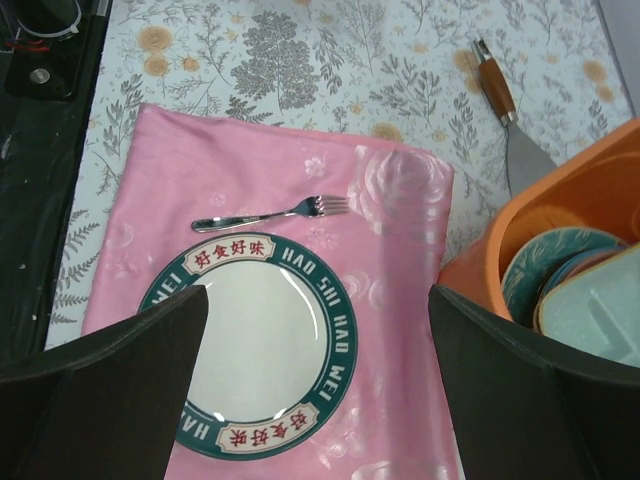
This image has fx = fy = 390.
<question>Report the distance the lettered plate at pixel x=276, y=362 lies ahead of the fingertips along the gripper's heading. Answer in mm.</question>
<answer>Estimated 68 millimeters.</answer>
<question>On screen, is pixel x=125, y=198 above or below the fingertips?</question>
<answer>In the picture, pixel x=125, y=198 is above the fingertips.</answer>
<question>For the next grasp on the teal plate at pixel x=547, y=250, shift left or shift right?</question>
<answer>For the teal plate at pixel x=547, y=250, it's right.</answer>
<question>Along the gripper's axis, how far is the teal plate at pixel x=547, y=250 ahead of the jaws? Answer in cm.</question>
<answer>Still 16.6 centimeters.</answer>
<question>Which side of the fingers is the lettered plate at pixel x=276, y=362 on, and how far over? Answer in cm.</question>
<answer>I'd say 3.9 centimeters to the left.</answer>
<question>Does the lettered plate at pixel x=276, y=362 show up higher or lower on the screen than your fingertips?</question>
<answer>The lettered plate at pixel x=276, y=362 is lower in the image.</answer>
